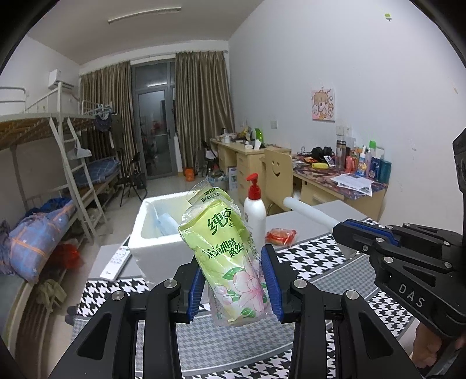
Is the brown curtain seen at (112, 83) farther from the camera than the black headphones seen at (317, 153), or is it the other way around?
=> the brown curtain
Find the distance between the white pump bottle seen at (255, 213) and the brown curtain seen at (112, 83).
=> 408.7 centimetres
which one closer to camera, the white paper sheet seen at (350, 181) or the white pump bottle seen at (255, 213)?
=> the white pump bottle
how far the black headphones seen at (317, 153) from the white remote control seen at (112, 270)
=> 148.3 centimetres
